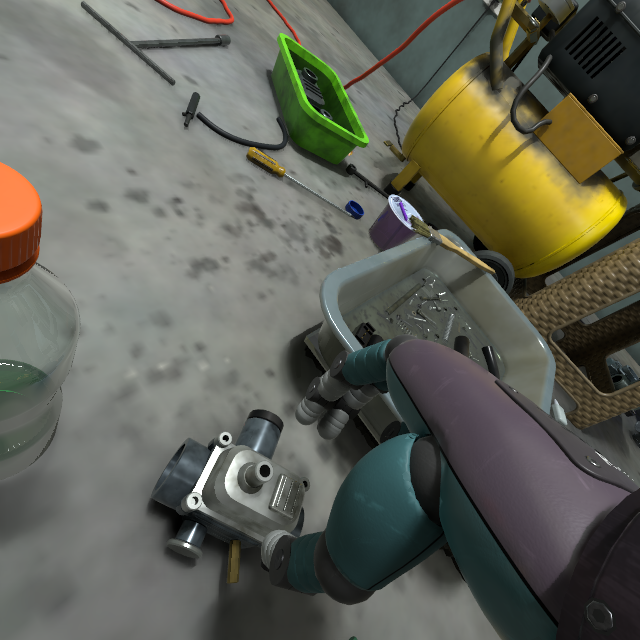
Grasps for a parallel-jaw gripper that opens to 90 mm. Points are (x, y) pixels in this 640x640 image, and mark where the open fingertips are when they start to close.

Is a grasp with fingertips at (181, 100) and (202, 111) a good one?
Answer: Yes

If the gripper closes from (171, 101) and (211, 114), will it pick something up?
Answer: Yes

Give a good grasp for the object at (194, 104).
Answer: [[173, 97], [209, 118]]

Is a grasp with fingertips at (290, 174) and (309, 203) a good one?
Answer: Yes

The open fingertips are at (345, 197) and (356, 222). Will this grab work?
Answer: No

